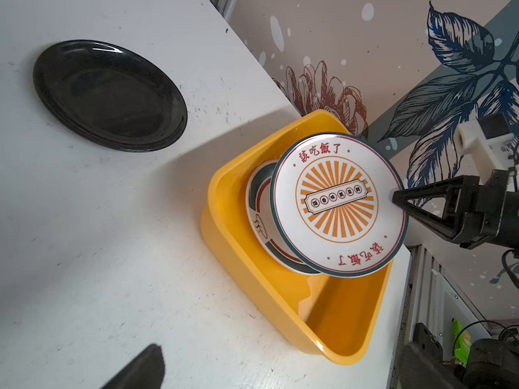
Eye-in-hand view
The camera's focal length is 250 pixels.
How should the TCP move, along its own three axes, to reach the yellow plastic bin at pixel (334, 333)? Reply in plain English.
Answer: Go 2.8 inches to the right, 7.1 inches down and 6.0 inches forward.
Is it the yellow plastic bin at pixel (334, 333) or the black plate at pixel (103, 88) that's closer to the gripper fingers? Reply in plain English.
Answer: The yellow plastic bin is the closer one.
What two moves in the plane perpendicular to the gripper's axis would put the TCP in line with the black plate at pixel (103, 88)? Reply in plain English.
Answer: Aligning the claw with the black plate at pixel (103, 88) in gripper coordinates takes 8.2 inches to the left and 3.2 inches up.
